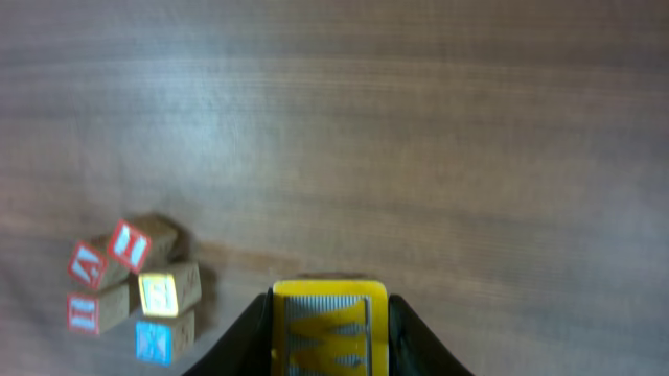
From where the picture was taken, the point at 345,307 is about 3.2in away.
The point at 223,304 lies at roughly 10.4in from the camera.
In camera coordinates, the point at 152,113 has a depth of 10.2in.
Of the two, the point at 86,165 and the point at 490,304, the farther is the point at 86,165.
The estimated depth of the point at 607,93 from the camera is 7.8in.
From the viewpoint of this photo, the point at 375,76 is 8.8in away.
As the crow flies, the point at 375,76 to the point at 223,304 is 8.0in.
